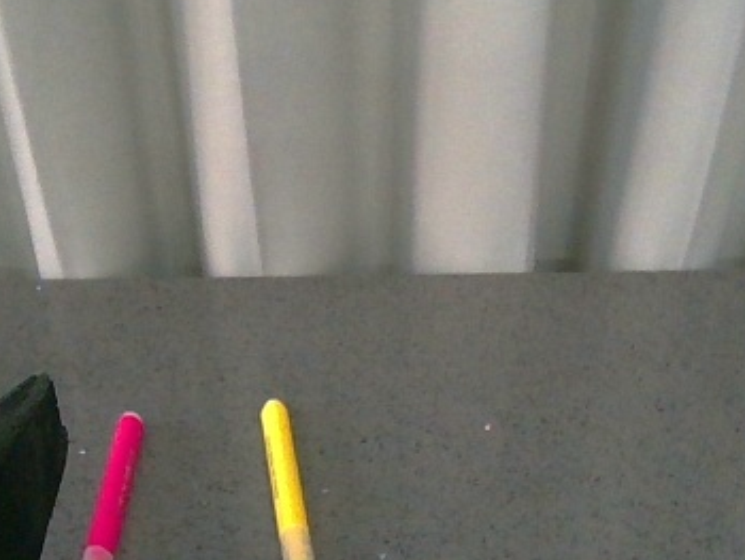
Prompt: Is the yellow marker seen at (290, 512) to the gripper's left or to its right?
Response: left

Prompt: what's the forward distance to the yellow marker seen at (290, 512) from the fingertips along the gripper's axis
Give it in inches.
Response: around 9.0 in

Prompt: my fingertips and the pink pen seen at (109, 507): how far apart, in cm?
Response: around 39.2 cm

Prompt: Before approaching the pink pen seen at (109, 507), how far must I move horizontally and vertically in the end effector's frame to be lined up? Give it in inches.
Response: 4.9 in left and 11.4 in down

